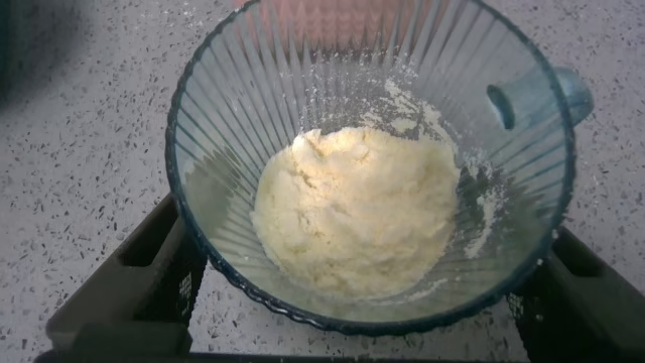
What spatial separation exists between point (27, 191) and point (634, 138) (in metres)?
0.34

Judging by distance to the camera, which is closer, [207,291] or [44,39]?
[207,291]

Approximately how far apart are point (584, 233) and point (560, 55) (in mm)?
114

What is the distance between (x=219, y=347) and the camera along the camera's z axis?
0.15 metres

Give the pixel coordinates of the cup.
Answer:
(368, 162)

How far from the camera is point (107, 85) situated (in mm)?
204

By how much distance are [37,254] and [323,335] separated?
15.4 centimetres

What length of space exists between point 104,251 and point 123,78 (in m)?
0.11

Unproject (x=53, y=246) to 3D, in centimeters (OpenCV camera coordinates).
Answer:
(-14.1, 3.2, 17.1)

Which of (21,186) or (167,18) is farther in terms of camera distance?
(167,18)

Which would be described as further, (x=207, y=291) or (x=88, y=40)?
(x=88, y=40)

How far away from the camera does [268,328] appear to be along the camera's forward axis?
156mm

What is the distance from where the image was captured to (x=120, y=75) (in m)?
0.21

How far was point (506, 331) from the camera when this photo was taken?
15.3 centimetres

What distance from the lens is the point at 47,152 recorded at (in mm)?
189

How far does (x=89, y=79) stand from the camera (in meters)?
0.21

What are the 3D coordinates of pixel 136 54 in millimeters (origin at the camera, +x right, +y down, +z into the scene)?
(-120, -85, 211)

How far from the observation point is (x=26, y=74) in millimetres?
208
